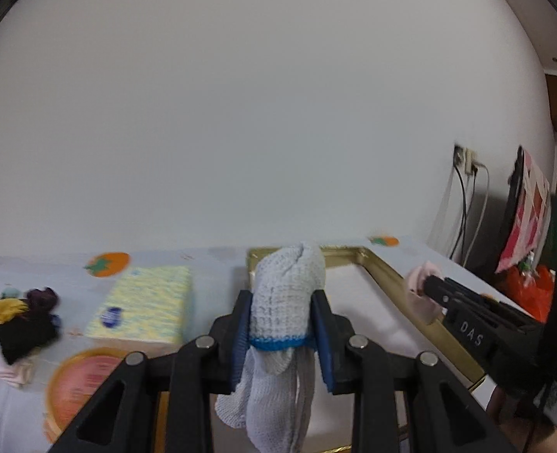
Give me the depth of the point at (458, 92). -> 49.3 cm
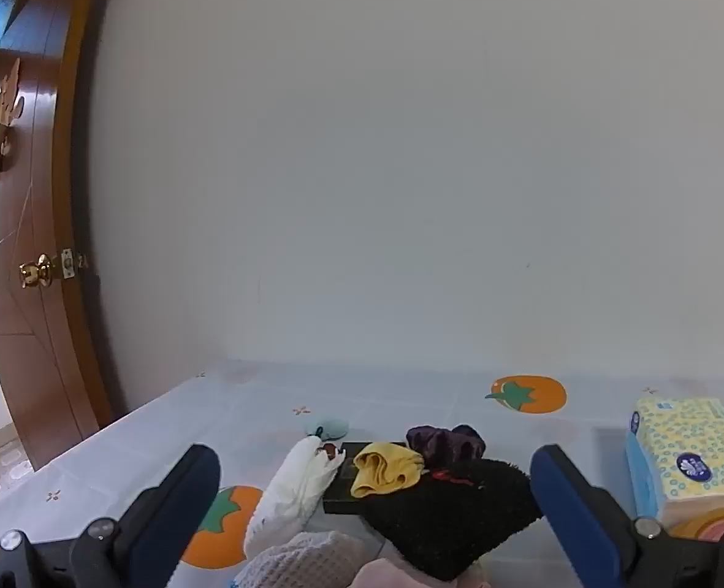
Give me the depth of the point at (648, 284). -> 34.7 cm
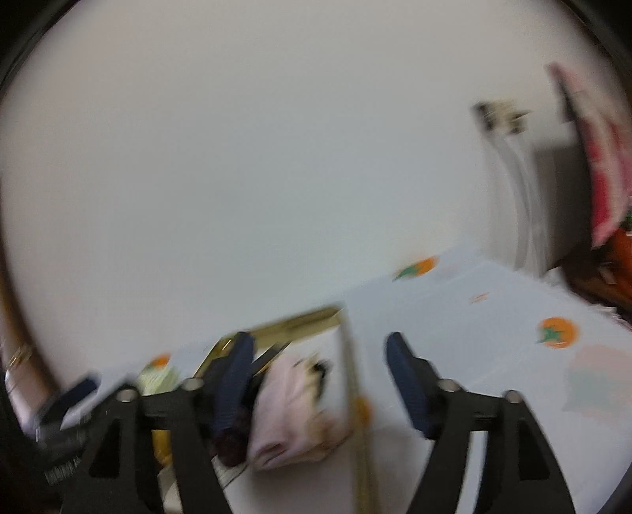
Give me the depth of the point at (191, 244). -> 41.4 cm
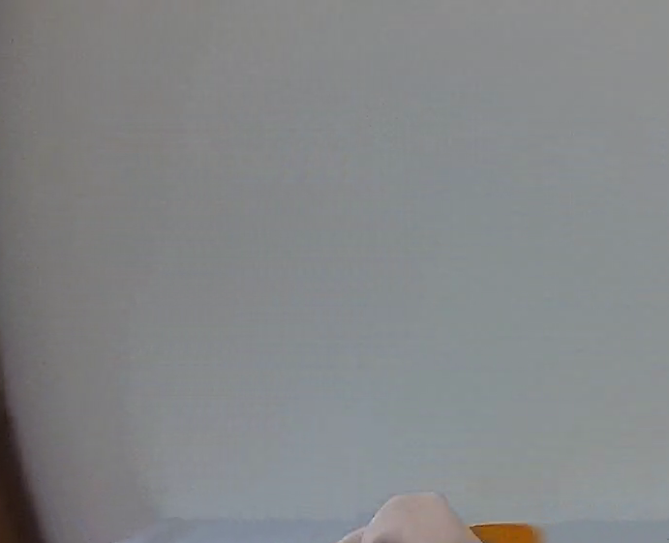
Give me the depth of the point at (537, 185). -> 43.5 cm
